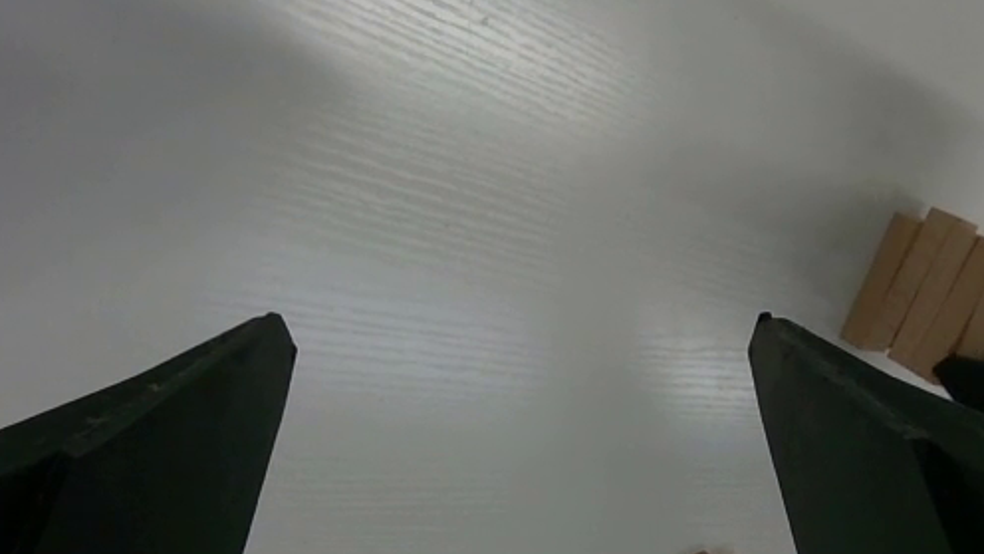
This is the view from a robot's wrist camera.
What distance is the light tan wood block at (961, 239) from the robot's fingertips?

From the end effector fingertips to the light tan wood block at (961, 239) it is 307 millimetres.

